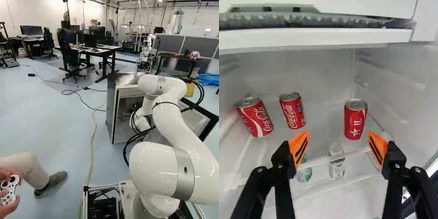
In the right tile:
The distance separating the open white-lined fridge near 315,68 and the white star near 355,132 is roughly 275 millimeters.
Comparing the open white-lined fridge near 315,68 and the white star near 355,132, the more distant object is the open white-lined fridge.
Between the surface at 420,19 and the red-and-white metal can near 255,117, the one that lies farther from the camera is the red-and-white metal can near 255,117.
